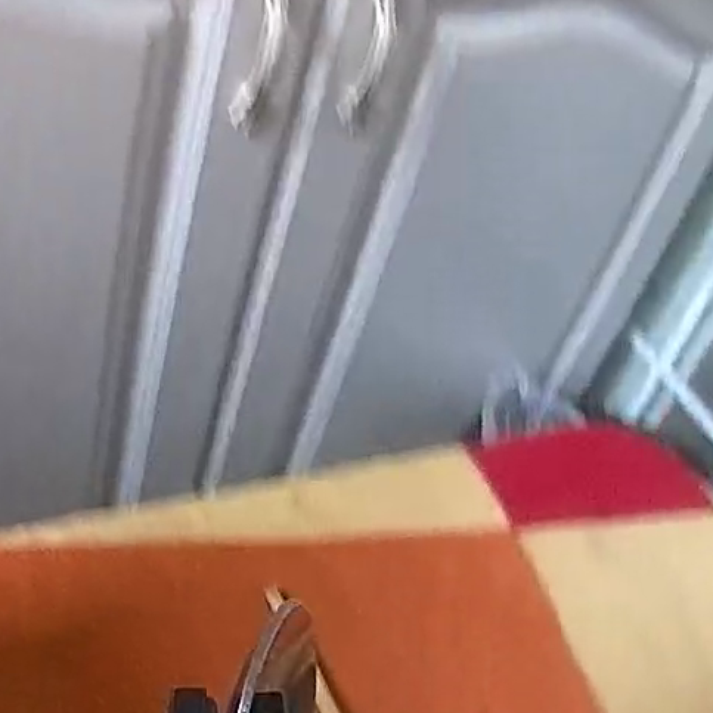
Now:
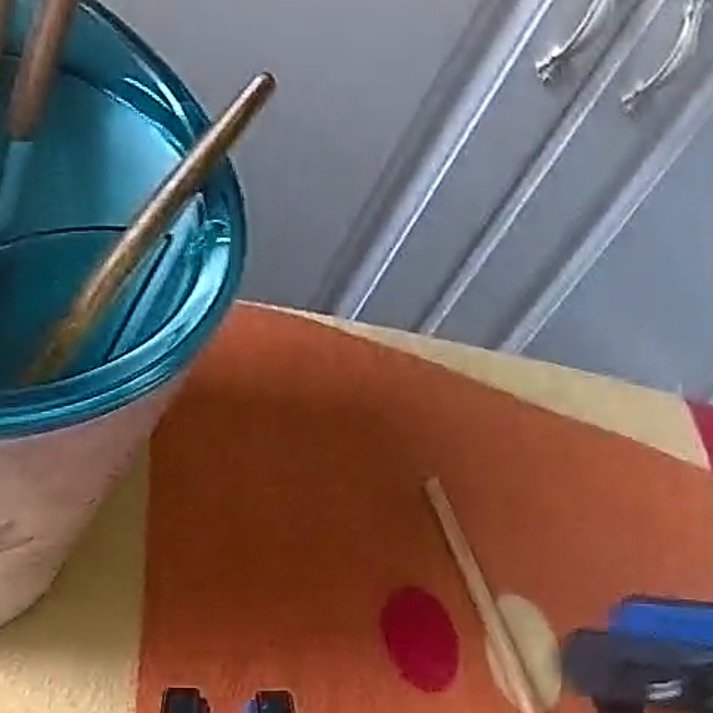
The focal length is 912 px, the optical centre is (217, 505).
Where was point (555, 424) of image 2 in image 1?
[307, 553]
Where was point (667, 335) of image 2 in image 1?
[487, 320]
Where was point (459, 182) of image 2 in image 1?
[200, 260]
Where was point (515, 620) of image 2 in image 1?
out of view
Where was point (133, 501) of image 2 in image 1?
out of view
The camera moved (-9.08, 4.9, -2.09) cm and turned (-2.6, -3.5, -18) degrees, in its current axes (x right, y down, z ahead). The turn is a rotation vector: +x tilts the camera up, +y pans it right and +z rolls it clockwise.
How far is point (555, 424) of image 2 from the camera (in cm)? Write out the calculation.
Match in image 1: (307, 553)
Lens distortion: too large to triangulate
Depth by eye ~ 35.7 cm
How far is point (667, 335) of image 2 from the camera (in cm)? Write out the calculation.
Match in image 1: (487, 320)
Lens distortion: too large to triangulate
Depth by eye ~ 74.9 cm
